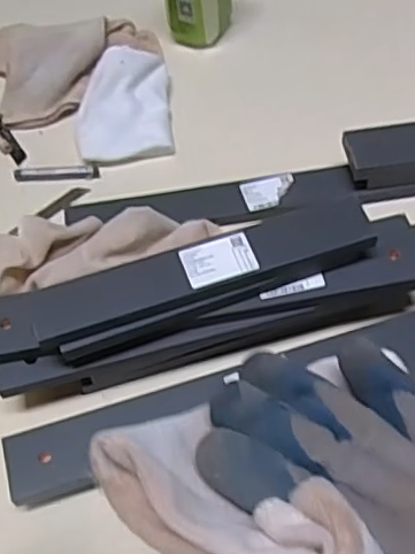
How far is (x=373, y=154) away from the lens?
73.5 centimetres

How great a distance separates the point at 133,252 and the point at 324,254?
0.682 feet

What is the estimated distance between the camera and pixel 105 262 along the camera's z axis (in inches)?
26.97

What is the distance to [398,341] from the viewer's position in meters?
0.614

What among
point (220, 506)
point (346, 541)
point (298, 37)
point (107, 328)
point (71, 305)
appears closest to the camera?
point (346, 541)

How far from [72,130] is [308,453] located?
703 mm

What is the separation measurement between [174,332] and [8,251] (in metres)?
0.220

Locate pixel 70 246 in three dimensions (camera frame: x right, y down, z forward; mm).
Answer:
(-141, -30, 701)

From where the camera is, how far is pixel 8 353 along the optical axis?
0.585 metres

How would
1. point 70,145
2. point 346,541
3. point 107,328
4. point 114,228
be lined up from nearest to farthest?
point 346,541, point 107,328, point 114,228, point 70,145

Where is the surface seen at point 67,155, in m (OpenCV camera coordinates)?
(-0.169, -0.144, 0.834)

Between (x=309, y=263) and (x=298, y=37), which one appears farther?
(x=298, y=37)

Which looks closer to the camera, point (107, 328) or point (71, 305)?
point (107, 328)

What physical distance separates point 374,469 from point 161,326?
38.1cm

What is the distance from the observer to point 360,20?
99.9cm

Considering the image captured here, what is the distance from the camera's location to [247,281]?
1.909ft

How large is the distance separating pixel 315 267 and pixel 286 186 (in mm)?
183

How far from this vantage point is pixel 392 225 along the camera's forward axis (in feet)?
2.138

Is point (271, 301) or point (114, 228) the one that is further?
point (114, 228)

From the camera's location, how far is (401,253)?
2.035ft

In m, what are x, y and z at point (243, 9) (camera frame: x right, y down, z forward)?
(0.053, -0.383, 1.015)

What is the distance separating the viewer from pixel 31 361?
59.2 centimetres

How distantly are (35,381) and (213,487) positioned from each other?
39.7 cm
